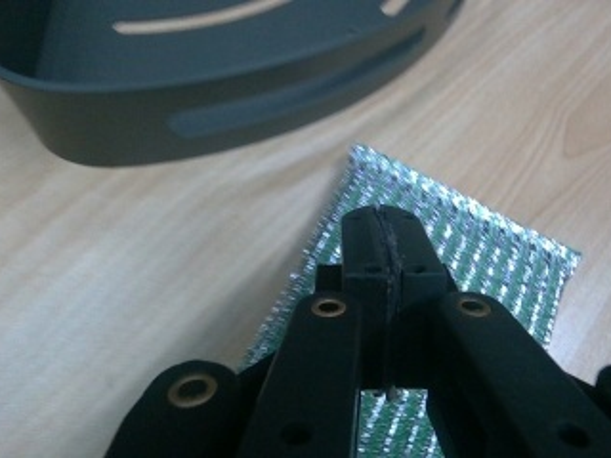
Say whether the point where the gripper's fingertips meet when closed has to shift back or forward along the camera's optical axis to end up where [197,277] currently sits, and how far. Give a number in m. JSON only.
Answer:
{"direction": "forward", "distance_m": 0.032}

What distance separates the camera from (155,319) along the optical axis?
13.7 cm

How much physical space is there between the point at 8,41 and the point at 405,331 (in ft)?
0.532

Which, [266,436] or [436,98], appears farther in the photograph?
[436,98]

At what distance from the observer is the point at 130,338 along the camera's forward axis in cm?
13.4

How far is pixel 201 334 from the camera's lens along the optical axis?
0.445 feet

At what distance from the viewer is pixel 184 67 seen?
0.586ft

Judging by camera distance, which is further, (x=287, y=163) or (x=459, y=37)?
(x=459, y=37)

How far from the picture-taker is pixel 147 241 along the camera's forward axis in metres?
0.147

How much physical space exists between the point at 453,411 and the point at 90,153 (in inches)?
5.54

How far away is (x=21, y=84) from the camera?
12.1cm

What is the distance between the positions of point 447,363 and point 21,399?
4.82 inches

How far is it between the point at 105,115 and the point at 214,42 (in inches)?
2.94

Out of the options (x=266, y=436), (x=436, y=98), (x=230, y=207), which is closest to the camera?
(x=266, y=436)

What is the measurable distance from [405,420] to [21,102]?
0.143m

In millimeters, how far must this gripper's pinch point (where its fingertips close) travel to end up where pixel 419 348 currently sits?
35

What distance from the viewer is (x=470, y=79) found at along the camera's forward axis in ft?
0.635

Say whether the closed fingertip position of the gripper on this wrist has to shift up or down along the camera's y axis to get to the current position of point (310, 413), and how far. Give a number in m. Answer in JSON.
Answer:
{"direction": "down", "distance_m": 0.017}

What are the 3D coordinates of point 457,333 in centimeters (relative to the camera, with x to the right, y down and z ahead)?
(2.5, 1.7, 6.5)

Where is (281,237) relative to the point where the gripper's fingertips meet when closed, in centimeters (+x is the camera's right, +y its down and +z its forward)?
(-2.8, -0.3, 4.0)

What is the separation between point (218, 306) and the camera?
5.50 inches

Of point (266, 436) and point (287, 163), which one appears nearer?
point (266, 436)

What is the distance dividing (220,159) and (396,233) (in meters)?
0.090

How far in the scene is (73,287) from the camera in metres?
0.139

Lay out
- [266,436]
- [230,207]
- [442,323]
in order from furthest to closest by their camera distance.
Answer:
[230,207], [442,323], [266,436]

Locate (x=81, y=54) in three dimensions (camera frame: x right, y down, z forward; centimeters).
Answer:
(-9.2, -7.2, 17.5)

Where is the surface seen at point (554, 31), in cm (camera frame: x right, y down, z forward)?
(13.7, -10.9, 21.5)
